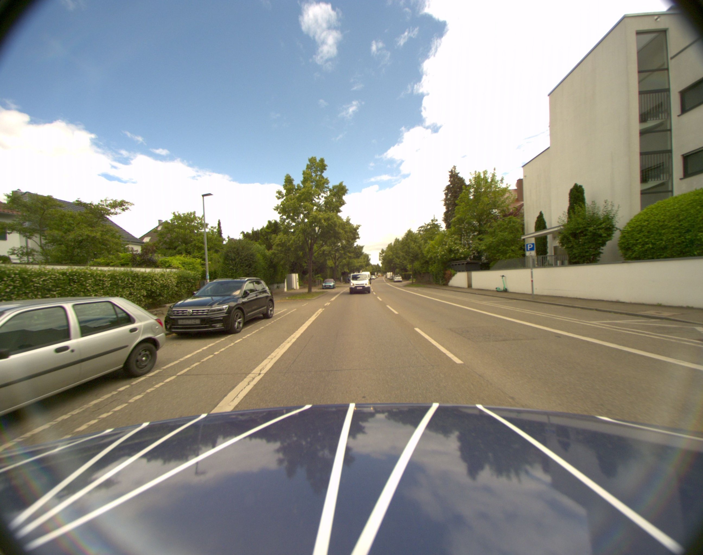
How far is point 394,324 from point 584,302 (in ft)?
31.5

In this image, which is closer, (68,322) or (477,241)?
(68,322)

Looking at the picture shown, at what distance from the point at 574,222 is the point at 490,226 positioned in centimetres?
1616

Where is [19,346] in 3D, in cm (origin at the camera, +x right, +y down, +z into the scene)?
(-444, 88, 329)

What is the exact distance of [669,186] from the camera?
1169 cm

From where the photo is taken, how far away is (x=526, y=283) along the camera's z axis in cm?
1540

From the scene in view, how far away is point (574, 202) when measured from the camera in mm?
13366

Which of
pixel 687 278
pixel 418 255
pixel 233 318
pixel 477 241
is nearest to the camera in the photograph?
pixel 233 318

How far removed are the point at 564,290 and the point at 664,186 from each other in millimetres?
7320

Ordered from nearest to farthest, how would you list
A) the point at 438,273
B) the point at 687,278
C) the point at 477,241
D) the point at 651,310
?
the point at 687,278, the point at 651,310, the point at 477,241, the point at 438,273

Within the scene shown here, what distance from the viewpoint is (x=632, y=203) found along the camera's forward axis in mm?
11592

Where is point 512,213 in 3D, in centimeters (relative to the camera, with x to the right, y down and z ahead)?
(1761, -736, 2721)

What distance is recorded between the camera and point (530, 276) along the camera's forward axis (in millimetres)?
14995

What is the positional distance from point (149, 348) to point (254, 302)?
4201mm

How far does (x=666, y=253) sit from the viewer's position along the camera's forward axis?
9.10 metres

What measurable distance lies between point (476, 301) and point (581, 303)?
4.84 metres

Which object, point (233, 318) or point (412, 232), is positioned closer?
point (233, 318)

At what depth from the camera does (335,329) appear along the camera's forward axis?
319 inches

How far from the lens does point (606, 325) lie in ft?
24.7

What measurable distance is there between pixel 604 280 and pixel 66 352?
16.2 meters

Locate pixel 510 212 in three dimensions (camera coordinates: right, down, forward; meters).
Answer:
(17.47, -7.48, 27.38)

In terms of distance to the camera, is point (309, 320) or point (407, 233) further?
point (407, 233)

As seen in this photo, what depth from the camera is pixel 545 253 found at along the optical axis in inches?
749
